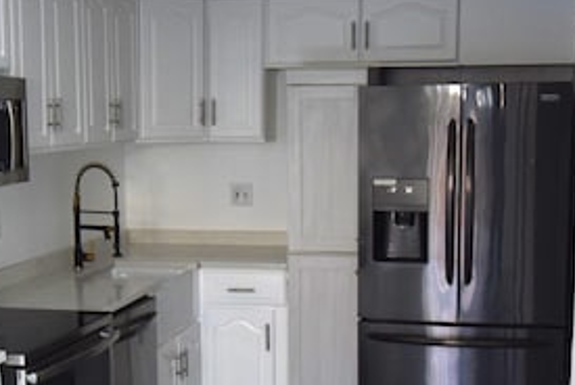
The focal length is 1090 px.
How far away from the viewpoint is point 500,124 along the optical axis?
4546mm

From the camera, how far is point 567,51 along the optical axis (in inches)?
204

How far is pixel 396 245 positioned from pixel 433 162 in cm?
39

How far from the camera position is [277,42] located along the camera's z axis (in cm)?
537

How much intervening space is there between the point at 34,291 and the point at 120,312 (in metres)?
0.52

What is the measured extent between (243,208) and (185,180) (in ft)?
1.14

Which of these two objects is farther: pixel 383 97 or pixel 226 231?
pixel 226 231

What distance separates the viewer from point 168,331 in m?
4.73

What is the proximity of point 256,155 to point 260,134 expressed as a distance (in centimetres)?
35

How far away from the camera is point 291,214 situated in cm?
510

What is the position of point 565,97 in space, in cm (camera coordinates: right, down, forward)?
(112, -38, 451)

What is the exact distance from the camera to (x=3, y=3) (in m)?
3.82

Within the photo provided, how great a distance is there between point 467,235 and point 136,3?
1.90m

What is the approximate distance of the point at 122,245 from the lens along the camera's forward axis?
573 cm

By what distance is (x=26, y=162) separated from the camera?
154 inches

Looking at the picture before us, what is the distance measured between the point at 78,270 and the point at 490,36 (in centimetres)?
222

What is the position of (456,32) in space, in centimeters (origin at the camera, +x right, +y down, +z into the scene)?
(79, -75, 527)

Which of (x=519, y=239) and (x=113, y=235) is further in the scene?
(x=113, y=235)

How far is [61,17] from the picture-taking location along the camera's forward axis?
14.2 ft

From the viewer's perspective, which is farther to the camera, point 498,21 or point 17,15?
point 498,21

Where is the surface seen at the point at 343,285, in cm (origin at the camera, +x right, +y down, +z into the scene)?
(26, 43, 507)
